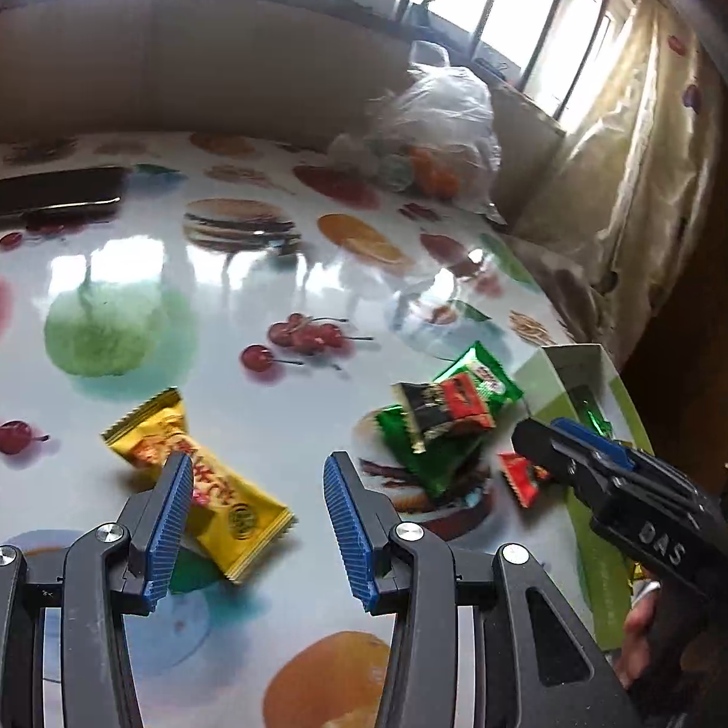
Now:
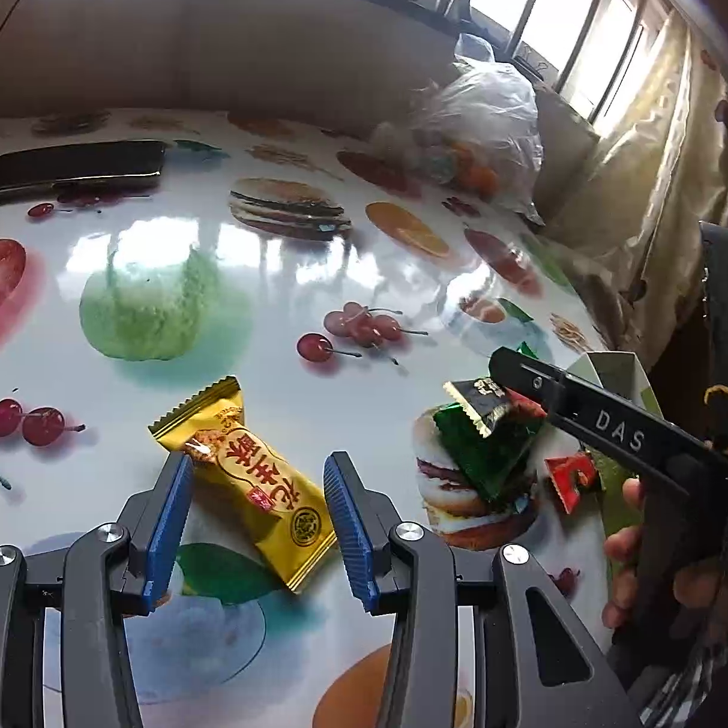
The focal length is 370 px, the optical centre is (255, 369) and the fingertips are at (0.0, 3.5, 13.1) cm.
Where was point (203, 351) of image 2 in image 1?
[151, 366]
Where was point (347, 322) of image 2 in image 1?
[291, 332]
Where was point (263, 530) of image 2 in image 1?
[201, 525]
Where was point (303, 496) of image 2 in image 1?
[238, 493]
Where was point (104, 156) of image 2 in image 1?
[68, 185]
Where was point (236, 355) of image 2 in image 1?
[181, 368]
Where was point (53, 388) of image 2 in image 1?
[22, 403]
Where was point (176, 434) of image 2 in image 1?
[126, 440]
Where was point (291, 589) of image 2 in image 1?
[230, 579]
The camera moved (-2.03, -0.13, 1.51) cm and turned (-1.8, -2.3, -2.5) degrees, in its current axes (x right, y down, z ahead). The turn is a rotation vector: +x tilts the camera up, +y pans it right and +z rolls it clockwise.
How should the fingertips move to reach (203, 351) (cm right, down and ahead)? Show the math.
Same point in image 1: (151, 366)
Lens distortion: small
Without the rotation = (151, 366) rotated by (1.8, 2.3, 2.5) degrees = (167, 350)
Shift in x = 167 - 203 = -36 px
Pixels from centre = 167 - 255 = -88 px
Depth = (focal length * move right - pixels from centre * move ahead) / shift = (370 * (-2.03) - (-88) * 1.51) / (-36) = (-751.1 - (-132.88)) / (-36) = -618.22 / (-36) = 17.2 cm
Right of the camera = (x - centre x) * depth / focal length = (203 - 255) * 17.2 / 370 = -2.4 cm
Down from the camera = (y - centre y) * depth / focal length = (351 - 369) * 17.2 / 370 = -0.8 cm
Offset = (right, down, depth) - fingertips = (-2.4, -0.8, 17.2) - (0.0, 3.5, 13.1) = (-2.4, -4.3, 4.1) cm
Between the fingers? no
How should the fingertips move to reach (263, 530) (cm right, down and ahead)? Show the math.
Same point in image 1: (201, 525)
Lens distortion: too large to triangulate
Depth by eye ≈ 11.9 cm
Right of the camera ≈ 0.3 cm
Down from the camera ≈ 5.6 cm
Offset = (right, down, depth) - fingertips = (0.3, 5.6, 11.9) - (0.0, 3.5, 13.1) = (0.3, 2.1, -1.2) cm
Between the fingers? maybe
